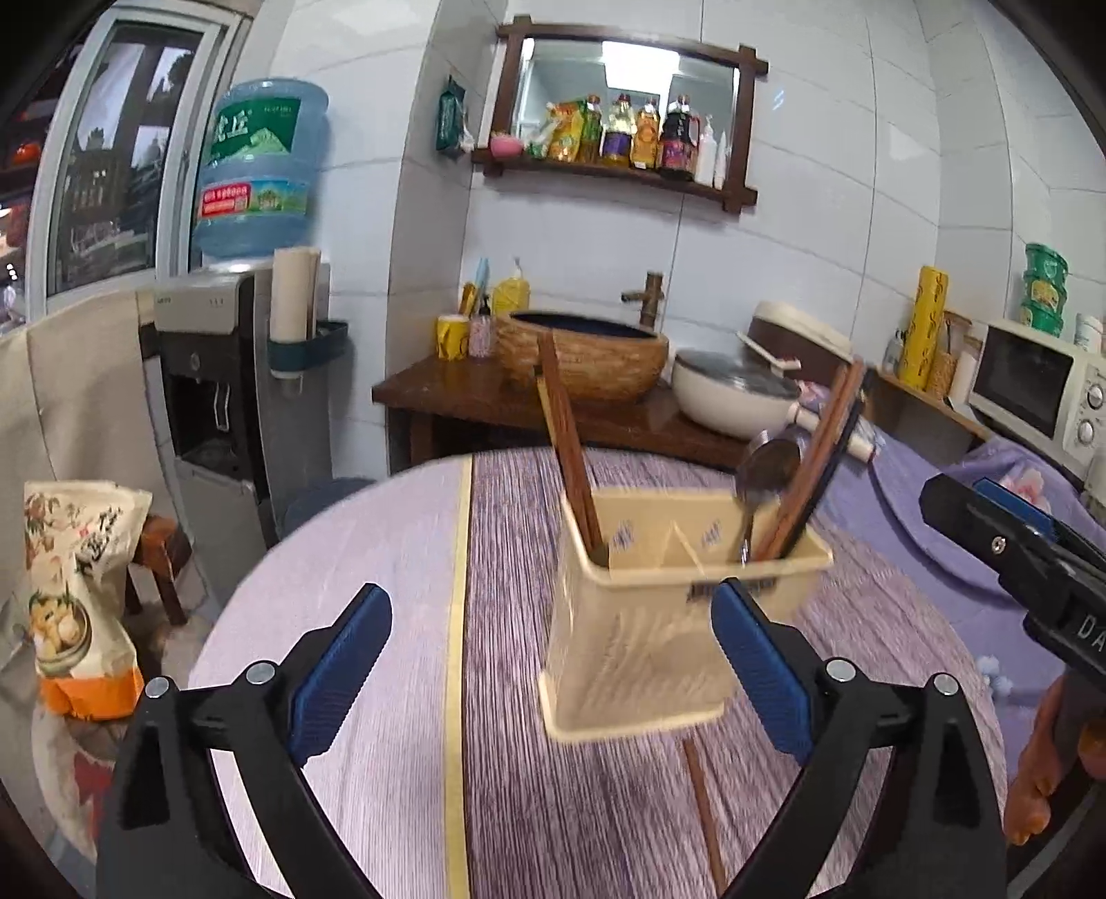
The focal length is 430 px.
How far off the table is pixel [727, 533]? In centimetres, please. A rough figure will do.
13
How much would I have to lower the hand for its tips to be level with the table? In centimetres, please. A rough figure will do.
17
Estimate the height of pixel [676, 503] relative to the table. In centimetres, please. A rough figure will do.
15
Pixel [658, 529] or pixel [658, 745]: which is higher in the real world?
pixel [658, 529]
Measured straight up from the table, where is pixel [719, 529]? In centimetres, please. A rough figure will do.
13
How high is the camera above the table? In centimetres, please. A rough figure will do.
26
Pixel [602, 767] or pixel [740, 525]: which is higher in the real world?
pixel [740, 525]
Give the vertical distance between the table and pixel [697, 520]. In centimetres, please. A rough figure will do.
13
